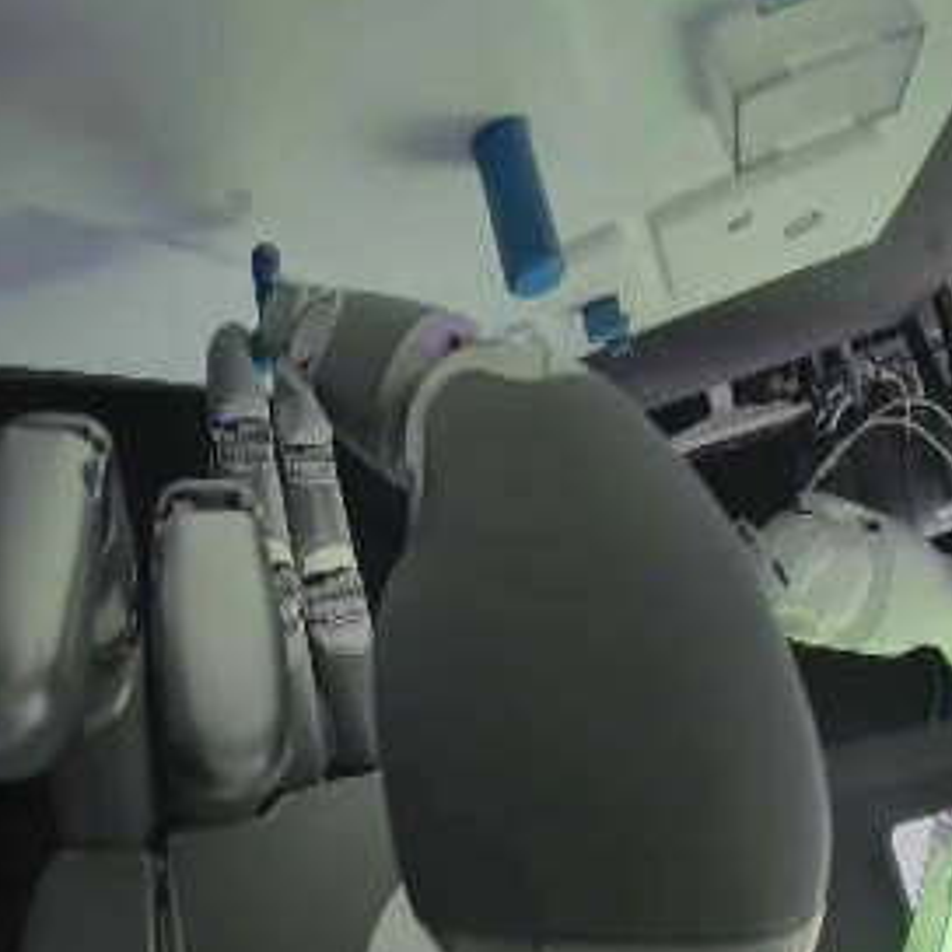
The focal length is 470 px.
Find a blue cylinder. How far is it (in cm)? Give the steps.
Location: (523, 218)
Opposite edges: (495, 119), (540, 296)
Size in the image = sqrt((540 - 495)**2 + (296 - 119)**2) = 183 px
Physical size ~ 4.1 cm
Distance = focal length * physical size / size in the image = 470 * 4.1 / 183 = 10.5 cm
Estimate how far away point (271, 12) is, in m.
0.072
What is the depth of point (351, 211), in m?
0.138
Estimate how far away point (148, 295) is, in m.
0.155
